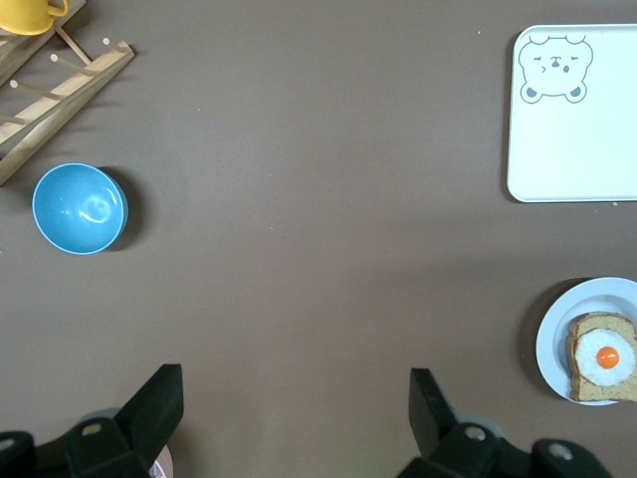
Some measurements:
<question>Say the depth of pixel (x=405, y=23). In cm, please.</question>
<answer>I'd say 58.6 centimetres.</answer>
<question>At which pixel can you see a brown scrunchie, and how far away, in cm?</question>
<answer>I can't answer that: there isn't a brown scrunchie in the photo.</answer>
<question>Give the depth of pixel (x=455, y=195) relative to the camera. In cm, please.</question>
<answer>It's 62.3 centimetres away.</answer>
